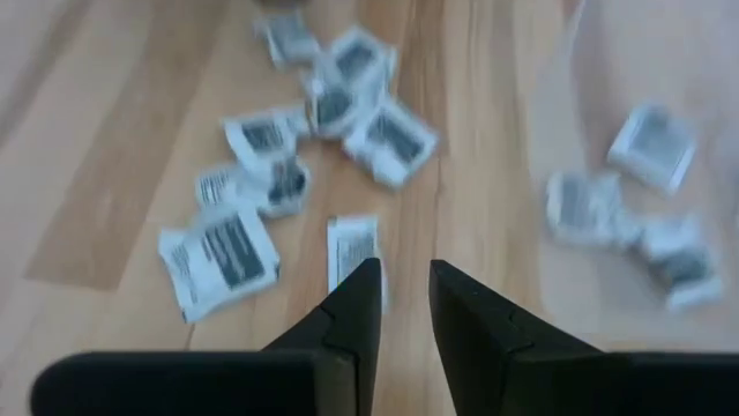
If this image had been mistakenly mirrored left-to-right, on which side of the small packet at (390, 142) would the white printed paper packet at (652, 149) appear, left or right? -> Left
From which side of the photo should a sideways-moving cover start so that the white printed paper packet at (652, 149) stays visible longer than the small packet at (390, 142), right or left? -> Left
